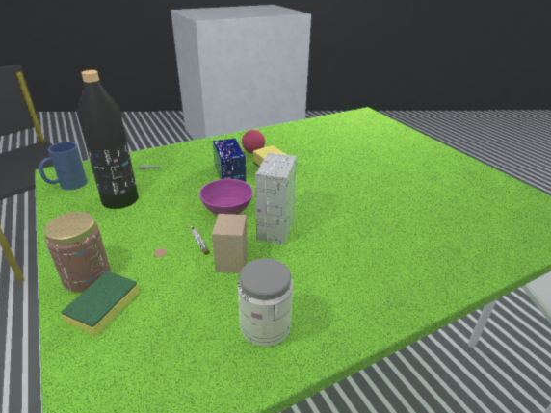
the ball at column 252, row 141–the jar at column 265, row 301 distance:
671 mm.
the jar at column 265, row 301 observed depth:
566 mm.
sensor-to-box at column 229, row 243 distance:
718 mm.
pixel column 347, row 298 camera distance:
709 mm.
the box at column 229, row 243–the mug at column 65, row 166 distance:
530 mm.
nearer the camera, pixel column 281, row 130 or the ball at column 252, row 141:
The ball at column 252, row 141.
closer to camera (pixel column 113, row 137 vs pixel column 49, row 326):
Pixel column 49, row 326.
